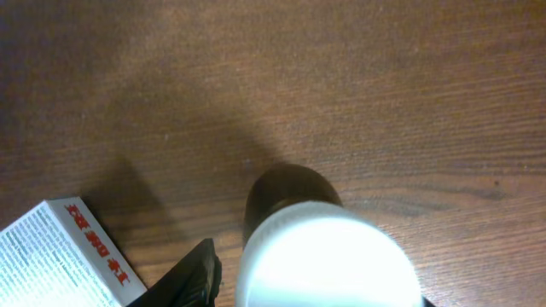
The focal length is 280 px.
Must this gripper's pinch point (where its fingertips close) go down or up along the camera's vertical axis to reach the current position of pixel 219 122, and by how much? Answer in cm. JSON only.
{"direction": "up", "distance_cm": 5.2}

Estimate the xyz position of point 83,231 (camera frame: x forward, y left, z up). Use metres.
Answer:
(0.129, 0.088, -0.037)

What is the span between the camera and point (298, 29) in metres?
0.16

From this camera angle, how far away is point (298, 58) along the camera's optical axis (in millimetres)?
162

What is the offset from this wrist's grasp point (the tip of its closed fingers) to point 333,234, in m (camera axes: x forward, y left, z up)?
(-0.036, -0.014, 0.017)

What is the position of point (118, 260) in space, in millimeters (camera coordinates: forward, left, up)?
(137, 76, -54)

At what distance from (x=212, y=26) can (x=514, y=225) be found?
0.686 feet

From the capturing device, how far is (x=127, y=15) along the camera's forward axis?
0.526 ft

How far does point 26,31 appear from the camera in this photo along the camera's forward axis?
15.6 cm

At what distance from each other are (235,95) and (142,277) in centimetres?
11.0

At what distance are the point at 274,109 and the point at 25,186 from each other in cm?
14.0

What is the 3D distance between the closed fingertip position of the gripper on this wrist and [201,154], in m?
0.08

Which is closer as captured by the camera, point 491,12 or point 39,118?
point 39,118

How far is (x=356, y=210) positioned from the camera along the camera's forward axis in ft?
0.50

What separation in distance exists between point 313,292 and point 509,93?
186 mm

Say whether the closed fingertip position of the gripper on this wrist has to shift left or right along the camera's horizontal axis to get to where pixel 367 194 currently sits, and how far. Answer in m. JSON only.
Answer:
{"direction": "right", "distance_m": 0.054}

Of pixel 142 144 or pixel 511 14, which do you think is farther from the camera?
pixel 511 14

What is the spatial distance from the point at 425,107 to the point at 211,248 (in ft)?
0.48

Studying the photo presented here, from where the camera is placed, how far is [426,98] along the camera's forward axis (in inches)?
6.43

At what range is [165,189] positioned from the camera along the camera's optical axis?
15.0 centimetres

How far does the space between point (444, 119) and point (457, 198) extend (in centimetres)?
4.6

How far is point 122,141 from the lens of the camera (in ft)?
0.50

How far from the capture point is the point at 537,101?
6.56 inches

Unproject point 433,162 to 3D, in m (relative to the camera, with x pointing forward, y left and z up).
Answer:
(0.159, -0.094, -0.006)
